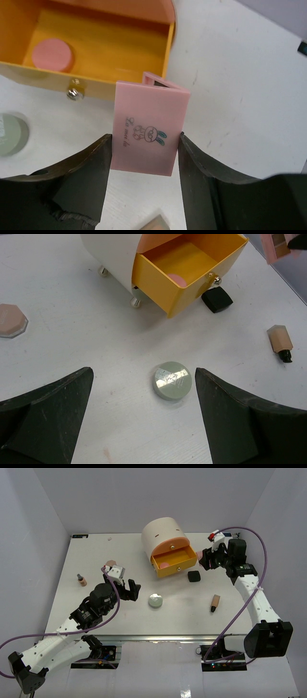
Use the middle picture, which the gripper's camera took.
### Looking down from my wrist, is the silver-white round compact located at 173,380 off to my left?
Nope

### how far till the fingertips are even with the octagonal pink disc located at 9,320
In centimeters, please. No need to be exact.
19

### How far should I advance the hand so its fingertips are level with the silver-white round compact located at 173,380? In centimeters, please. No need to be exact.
11

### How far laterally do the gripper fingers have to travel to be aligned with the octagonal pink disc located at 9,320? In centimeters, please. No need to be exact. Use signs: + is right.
-27

